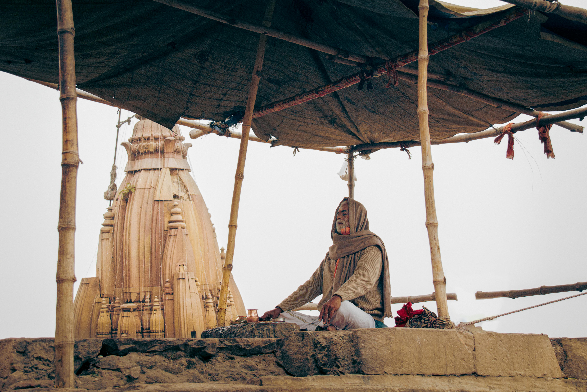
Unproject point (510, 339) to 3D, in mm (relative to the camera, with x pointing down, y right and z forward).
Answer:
(838, 1266, 2824)

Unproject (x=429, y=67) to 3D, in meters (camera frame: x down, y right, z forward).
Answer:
(-1.32, 1.41, 4.98)

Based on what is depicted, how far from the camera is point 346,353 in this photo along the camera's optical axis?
103 inches

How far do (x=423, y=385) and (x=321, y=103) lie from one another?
3917 mm

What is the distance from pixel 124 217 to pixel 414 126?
8.21m

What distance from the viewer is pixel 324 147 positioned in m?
7.13

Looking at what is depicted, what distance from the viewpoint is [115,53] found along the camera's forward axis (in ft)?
14.9

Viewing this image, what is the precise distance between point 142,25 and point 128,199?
8.39 m

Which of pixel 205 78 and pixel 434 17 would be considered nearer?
pixel 434 17

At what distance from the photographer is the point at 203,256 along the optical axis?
1209 centimetres

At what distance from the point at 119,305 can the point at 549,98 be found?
370 inches

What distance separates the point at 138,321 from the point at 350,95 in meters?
7.44

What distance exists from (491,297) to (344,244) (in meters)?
3.81

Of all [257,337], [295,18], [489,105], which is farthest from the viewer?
[489,105]

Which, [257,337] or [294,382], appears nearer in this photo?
[294,382]

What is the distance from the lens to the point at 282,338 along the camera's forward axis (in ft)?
9.09

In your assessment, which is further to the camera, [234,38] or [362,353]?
[234,38]

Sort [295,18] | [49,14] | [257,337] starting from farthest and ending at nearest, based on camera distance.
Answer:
[295,18]
[49,14]
[257,337]

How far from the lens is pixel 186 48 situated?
478cm

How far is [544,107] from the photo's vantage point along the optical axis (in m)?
5.42

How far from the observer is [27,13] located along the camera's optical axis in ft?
12.4

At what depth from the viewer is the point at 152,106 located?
17.4 ft

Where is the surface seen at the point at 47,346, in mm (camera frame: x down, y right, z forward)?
(785, -1285, 2523)
